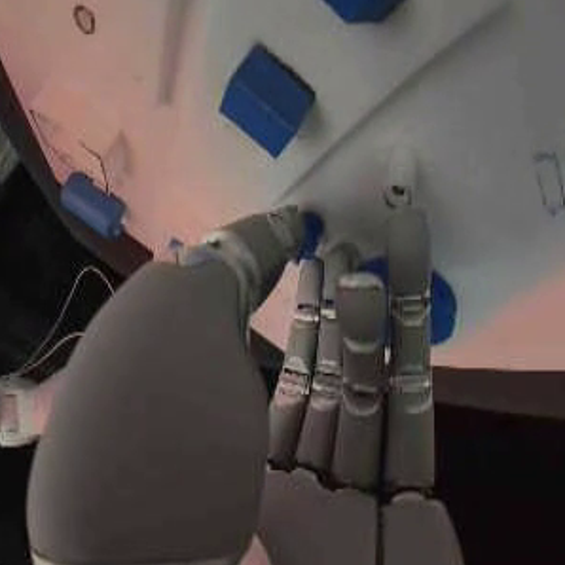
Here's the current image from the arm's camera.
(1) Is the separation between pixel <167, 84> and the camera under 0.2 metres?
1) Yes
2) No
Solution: 1) Yes
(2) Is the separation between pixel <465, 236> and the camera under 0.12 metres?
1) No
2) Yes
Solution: 2) Yes
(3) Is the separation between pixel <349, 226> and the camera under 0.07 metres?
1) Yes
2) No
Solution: 2) No
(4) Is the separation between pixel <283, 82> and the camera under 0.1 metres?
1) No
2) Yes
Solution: 2) Yes
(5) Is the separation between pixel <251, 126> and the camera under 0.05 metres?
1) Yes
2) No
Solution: 2) No
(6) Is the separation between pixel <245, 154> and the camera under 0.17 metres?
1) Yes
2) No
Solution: 1) Yes
